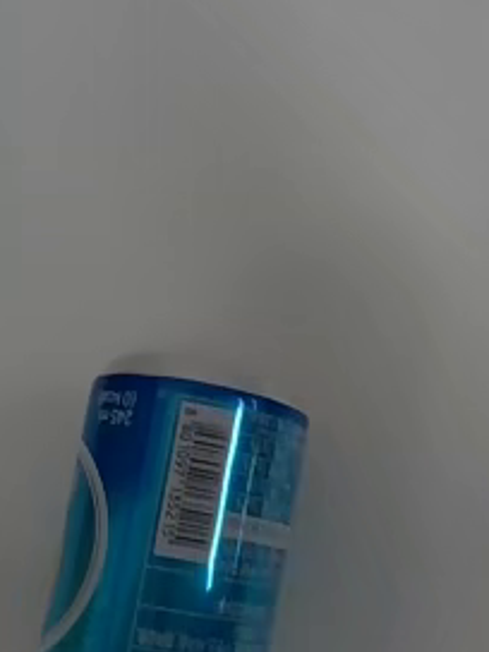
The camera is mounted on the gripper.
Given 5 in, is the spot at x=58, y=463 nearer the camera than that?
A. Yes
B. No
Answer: B
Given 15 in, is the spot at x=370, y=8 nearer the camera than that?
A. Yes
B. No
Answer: A
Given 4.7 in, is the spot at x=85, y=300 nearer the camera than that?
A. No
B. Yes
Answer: A
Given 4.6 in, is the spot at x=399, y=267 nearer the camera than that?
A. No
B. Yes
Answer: A
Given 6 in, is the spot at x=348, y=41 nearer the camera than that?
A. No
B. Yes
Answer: A
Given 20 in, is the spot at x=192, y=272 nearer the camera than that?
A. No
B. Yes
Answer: B
